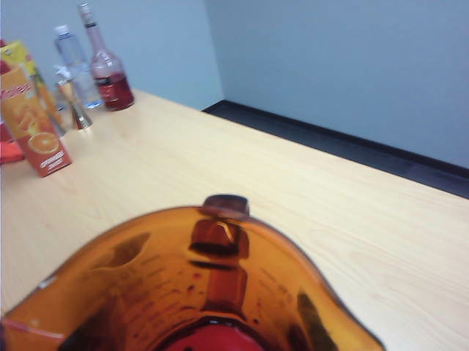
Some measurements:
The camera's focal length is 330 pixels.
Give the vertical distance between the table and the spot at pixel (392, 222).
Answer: Its height is 0.000 m.
